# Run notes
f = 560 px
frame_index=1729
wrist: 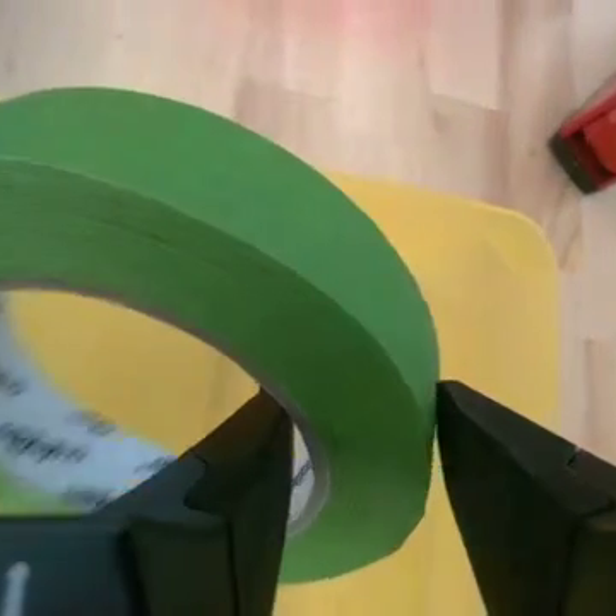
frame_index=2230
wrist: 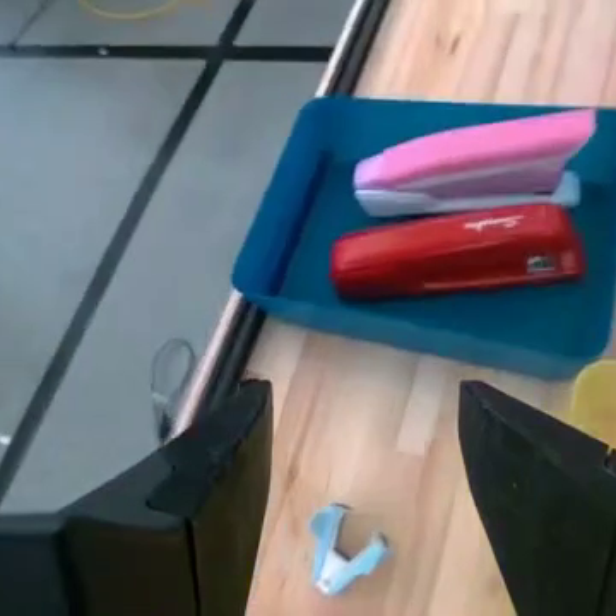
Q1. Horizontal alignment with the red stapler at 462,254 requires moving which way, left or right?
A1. right

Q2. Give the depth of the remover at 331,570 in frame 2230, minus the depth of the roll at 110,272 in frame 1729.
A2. 273 millimetres

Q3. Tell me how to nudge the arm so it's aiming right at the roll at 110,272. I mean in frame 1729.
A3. left: 40 millimetres, then up: 34 millimetres

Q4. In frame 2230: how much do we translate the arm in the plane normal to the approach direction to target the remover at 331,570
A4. left: 3 millimetres, then down: 219 millimetres

